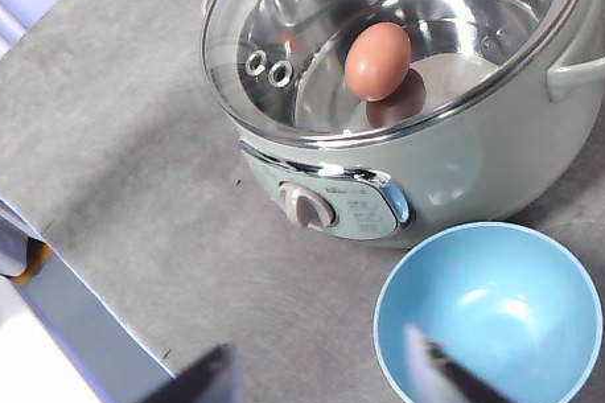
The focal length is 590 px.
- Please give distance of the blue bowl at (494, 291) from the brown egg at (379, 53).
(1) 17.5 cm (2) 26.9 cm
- (1) 17.5 cm
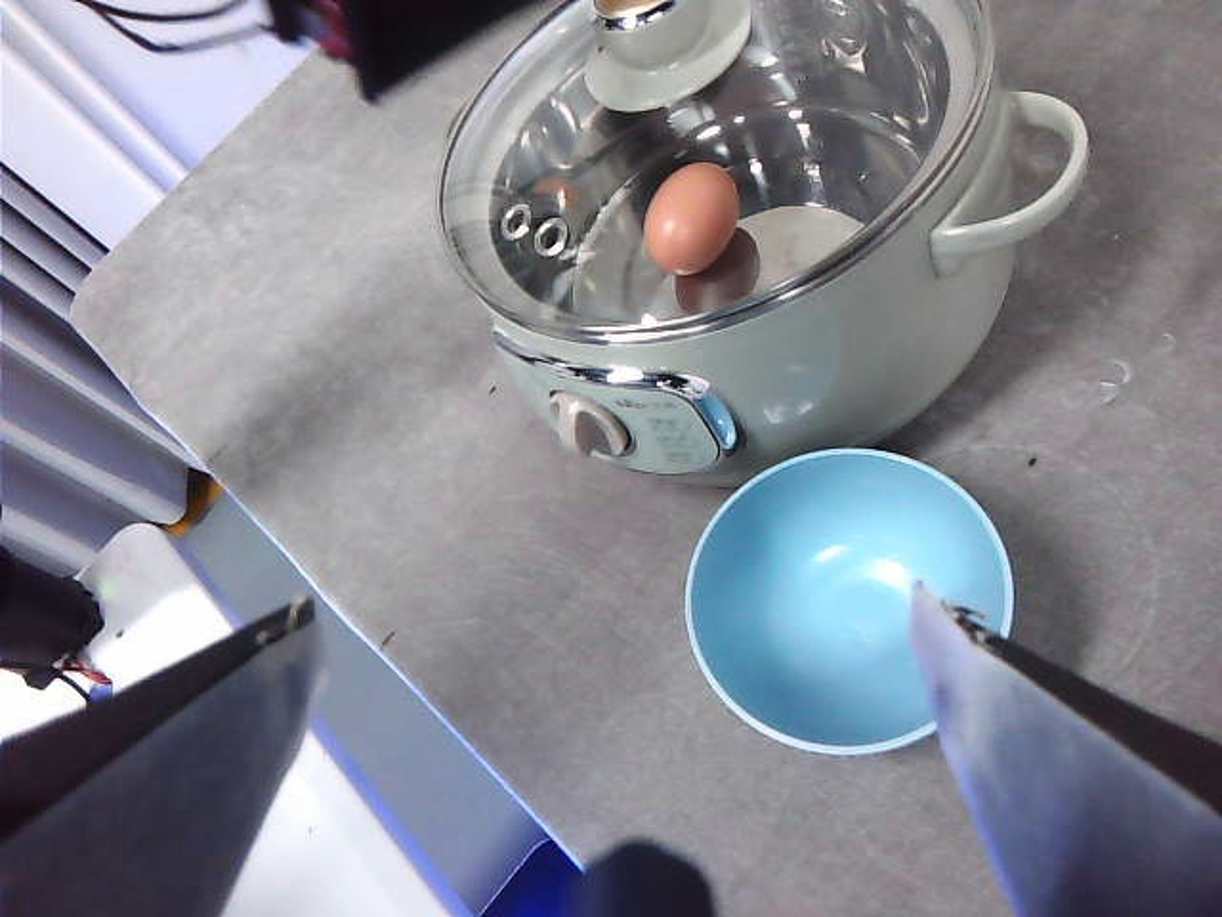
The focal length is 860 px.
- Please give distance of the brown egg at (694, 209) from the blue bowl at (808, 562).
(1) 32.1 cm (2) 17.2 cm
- (2) 17.2 cm
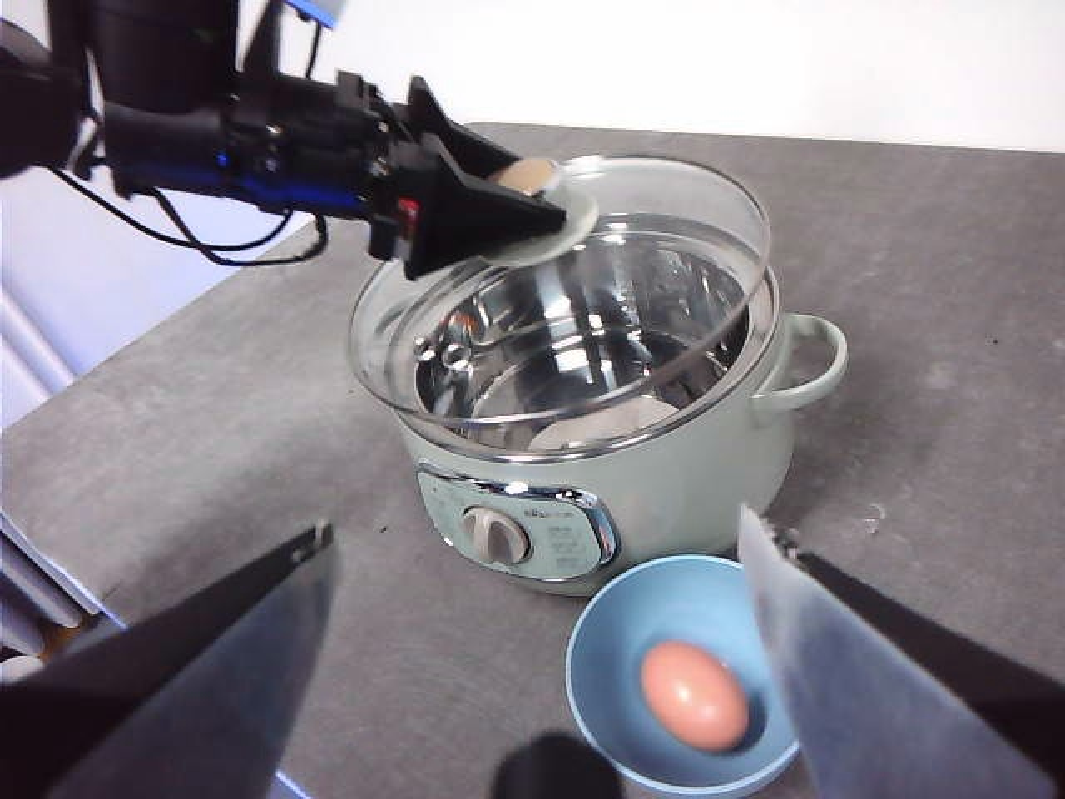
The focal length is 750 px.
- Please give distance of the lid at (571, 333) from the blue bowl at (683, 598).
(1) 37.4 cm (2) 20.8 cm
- (2) 20.8 cm
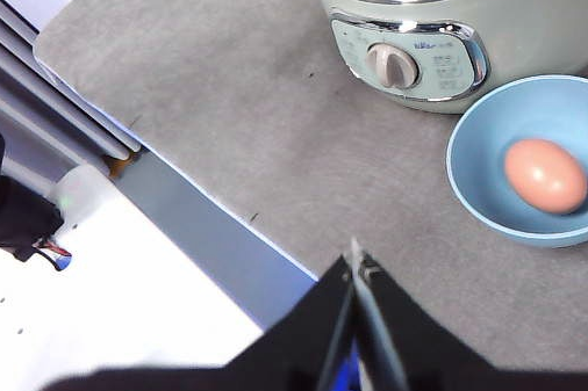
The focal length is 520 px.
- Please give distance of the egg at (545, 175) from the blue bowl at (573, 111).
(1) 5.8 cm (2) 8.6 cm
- (1) 5.8 cm
